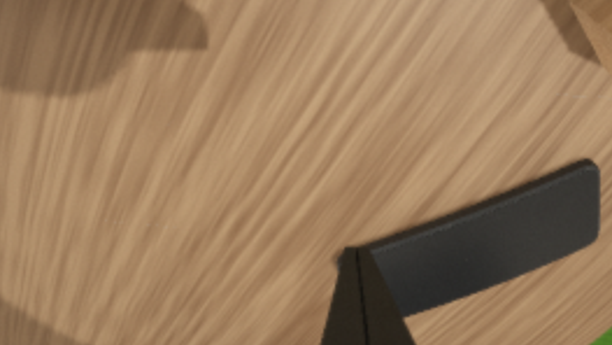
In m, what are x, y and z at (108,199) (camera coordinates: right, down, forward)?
(-0.096, 0.015, 0.237)

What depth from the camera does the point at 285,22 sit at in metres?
0.185

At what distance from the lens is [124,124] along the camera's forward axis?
0.690 ft

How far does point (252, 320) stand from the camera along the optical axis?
307 millimetres

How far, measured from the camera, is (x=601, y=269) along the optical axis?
312 mm

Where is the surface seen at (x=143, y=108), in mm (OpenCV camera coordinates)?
(-68, -25, 205)

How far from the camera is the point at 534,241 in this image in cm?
26.8

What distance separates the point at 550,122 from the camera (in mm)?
225

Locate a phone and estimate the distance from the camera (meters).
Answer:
(492, 241), 0.263 meters

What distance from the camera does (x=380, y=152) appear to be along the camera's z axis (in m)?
0.228

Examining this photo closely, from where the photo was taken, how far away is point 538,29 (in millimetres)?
193
